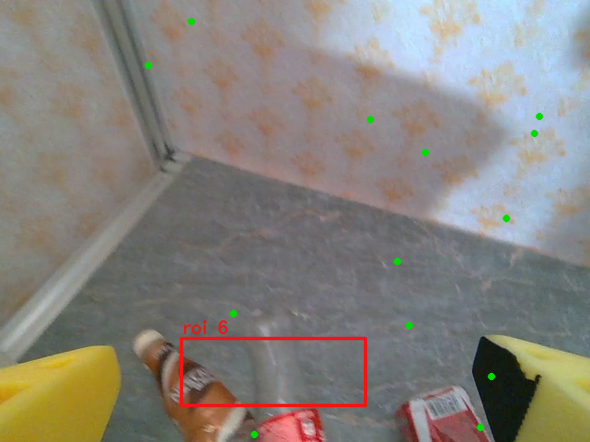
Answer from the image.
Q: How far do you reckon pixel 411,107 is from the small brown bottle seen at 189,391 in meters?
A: About 0.408m
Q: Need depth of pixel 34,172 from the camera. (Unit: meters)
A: About 0.476m
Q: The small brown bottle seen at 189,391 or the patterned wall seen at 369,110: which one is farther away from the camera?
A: The patterned wall
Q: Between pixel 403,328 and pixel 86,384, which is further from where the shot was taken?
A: Pixel 403,328
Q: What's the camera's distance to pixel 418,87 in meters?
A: About 0.429m
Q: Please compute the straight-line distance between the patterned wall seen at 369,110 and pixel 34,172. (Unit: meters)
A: About 0.450m
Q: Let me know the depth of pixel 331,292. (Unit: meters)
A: About 0.481m
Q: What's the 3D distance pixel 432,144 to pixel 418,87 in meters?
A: About 0.081m
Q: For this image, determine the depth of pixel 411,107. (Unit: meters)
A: About 0.450m
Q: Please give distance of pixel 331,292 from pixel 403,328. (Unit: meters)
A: About 0.100m
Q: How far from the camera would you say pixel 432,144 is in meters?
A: About 0.474m
